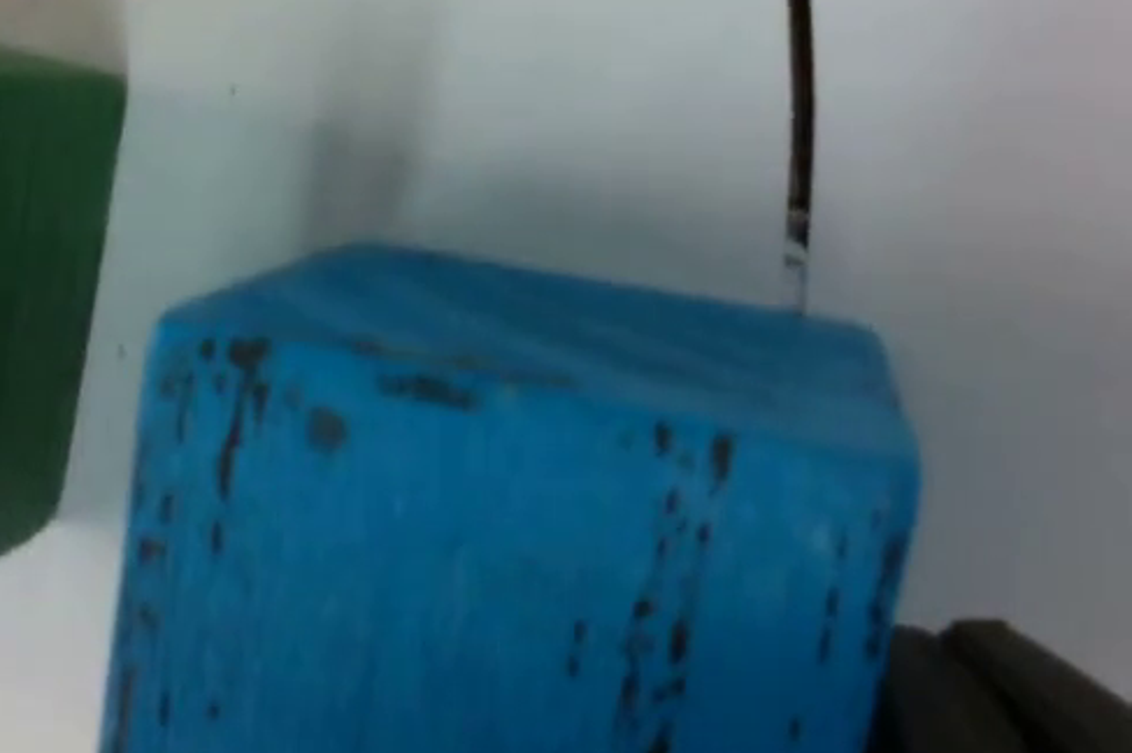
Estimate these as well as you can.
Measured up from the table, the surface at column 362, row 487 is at 5.1 cm.
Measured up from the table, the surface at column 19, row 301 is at 1.7 cm.
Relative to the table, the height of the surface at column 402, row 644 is 5.1 cm.
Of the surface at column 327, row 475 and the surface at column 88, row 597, the surface at column 88, row 597 is lower.
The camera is 14.0 cm above the table.
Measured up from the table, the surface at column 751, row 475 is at 4.9 cm.
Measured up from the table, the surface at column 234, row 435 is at 5.1 cm.
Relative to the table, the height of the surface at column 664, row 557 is 4.9 cm.
